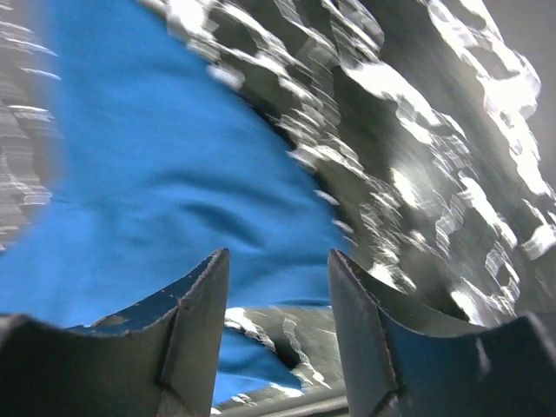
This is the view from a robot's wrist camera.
[INFO] sensor-to-point at (247, 255) distance: 27 cm
[INFO] more distant: the point at (350, 153) or the point at (20, 401): the point at (350, 153)
[INFO] depth reading for the point at (383, 201): 24 cm
[INFO] camera range gap the point at (96, 167) over the point at (515, 31): 8 cm
[INFO] lens-to-point at (282, 261) distance: 27 cm
